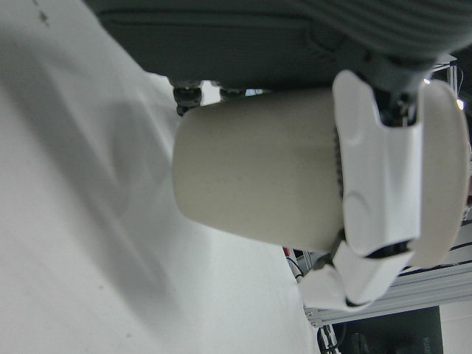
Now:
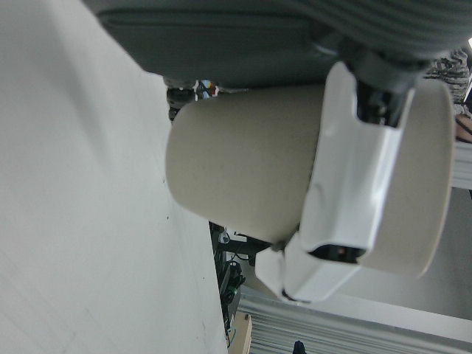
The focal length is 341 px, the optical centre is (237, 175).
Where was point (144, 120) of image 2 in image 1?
[289, 314]
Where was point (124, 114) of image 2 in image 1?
[286, 323]
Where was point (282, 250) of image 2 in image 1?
on the gripper
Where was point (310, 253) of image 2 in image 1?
on the gripper
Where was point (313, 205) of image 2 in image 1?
moved
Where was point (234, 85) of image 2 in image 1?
on the gripper
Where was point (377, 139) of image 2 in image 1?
moved
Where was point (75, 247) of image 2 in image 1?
out of view
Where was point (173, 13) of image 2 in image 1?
on the gripper
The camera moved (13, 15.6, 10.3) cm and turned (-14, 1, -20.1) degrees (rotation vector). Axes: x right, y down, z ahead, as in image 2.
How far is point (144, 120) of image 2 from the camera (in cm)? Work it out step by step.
Match in image 1: (289, 314)
Lens distortion: small
Without the rotation = (289, 314) rotated by (14, -1, 20.1) degrees = (246, 233)
Disparity in y = 233 - 120 = 113 px
Pixels from centre = 233 - 175 = 58 px
Depth = (focal length · move down - pixels from centre · move ahead) / disparity = (341 · 15.6 - 58 · 10.3) / 113 = (5319.6 - 597.4) / 113 = 4722.2 / 113 = 41.8 cm
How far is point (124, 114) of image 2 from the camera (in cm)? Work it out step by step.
Match in image 1: (286, 323)
Lens distortion: small
Without the rotation = (286, 323) rotated by (14, -1, 20.1) degrees = (241, 239)
Disparity in y = 239 - 114 = 125 px
Pixels from centre = 239 - 175 = 64 px
Depth = (focal length · move down - pixels from centre · move ahead) / disparity = (341 · 15.6 - 64 · 10.3) / 125 = (5319.6 - 659.2) / 125 = 4660.4 / 125 = 37.3 cm
